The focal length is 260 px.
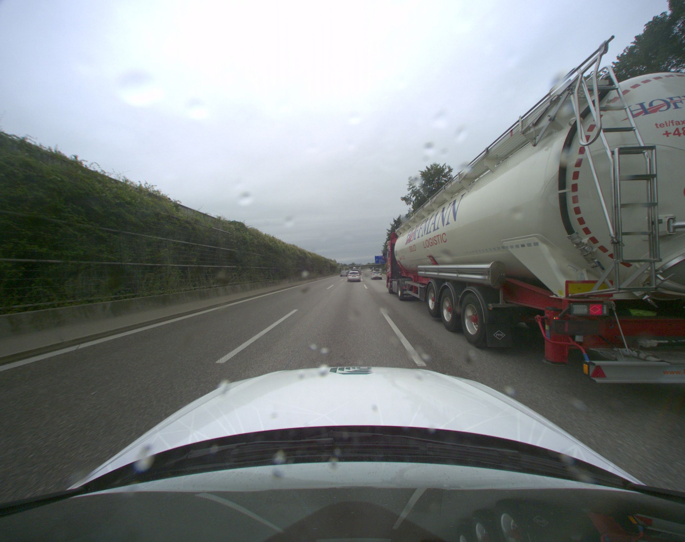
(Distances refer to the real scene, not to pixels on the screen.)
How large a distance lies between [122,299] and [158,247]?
2770 mm

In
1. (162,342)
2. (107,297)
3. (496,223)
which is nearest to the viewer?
(496,223)

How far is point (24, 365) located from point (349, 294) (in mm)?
13059

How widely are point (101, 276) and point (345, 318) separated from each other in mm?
7354

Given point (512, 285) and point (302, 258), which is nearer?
point (512, 285)

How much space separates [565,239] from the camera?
3.01 meters

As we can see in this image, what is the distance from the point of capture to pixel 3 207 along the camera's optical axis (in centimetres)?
538

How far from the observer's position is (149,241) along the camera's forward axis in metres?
9.21

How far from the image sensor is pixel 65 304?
638 cm

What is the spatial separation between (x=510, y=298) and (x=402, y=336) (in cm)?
252

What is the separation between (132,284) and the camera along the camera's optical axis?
8.52 m

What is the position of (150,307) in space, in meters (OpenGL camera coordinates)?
(-6.44, -1.22, -8.38)

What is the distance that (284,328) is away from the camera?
6788 millimetres

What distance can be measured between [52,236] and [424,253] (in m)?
10.1

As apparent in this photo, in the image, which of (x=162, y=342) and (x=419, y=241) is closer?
(x=162, y=342)

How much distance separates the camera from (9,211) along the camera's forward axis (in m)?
5.64

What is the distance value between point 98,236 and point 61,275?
1.28m

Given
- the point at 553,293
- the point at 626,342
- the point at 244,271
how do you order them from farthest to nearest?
the point at 244,271, the point at 553,293, the point at 626,342

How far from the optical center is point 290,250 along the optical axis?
2826 cm

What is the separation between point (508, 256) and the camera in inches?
171

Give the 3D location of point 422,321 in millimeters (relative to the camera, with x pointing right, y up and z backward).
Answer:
(2233, -1503, -7574)

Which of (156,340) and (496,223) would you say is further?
(156,340)

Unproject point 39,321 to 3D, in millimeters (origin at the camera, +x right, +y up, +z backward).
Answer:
(-6502, -1085, -5414)
